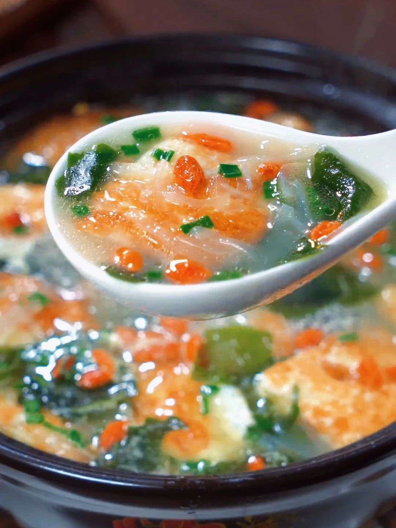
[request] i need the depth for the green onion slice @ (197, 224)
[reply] The estimated depth of the green onion slice @ (197, 224) from the camera is 20.3cm.
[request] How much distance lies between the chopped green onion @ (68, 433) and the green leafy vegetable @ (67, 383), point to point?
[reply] distance from the chopped green onion @ (68, 433) to the green leafy vegetable @ (67, 383) is roughly 1.7cm
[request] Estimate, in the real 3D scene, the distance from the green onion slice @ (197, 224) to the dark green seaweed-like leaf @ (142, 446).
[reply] The dark green seaweed-like leaf @ (142, 446) lies at a distance from the green onion slice @ (197, 224) of about 6.6cm.
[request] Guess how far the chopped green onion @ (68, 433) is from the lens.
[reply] The chopped green onion @ (68, 433) sits 22.9cm from the camera.
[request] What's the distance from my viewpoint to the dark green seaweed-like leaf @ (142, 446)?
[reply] The dark green seaweed-like leaf @ (142, 446) is at a depth of 22.7cm.
